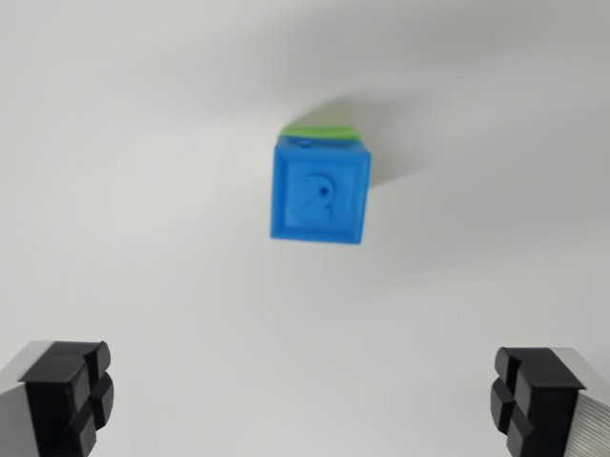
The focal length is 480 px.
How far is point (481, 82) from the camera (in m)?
0.353
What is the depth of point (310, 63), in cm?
35.0
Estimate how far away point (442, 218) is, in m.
0.383
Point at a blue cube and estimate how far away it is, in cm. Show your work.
Pixel: (320, 175)
Edge pixels: (273, 187), (366, 192)
Size in pixels = √((366 − 273)² + (192 − 187)²) = 93 px
Actual size ≈ 5.2 cm
Distance = focal length × actual size / size in pixels = 480 × 5.2 / 93 = 26.8 cm
